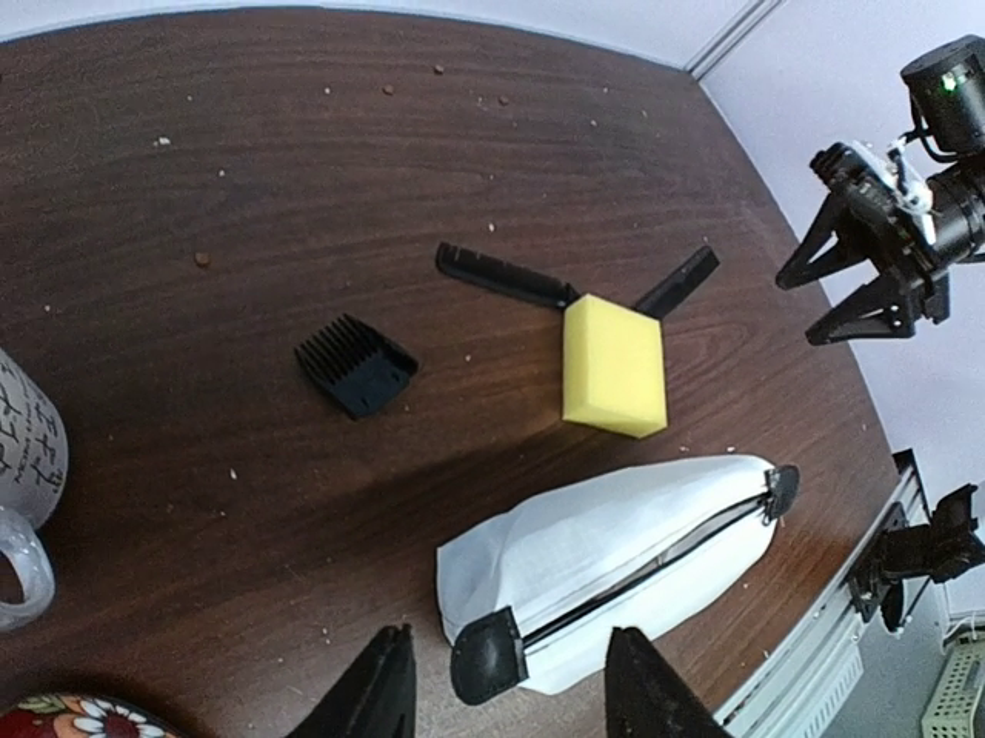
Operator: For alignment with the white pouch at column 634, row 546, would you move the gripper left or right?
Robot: My answer: right.
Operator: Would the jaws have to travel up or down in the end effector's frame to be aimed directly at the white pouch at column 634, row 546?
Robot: It's down in the gripper's frame.
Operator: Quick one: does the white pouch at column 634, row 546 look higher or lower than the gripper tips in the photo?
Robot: The white pouch at column 634, row 546 is higher in the photo.
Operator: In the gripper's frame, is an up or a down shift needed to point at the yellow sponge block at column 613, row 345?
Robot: It's down.
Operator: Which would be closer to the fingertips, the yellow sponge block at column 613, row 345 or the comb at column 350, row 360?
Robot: The comb is nearer.
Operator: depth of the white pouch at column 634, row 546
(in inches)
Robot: 8.8 inches, roughly.
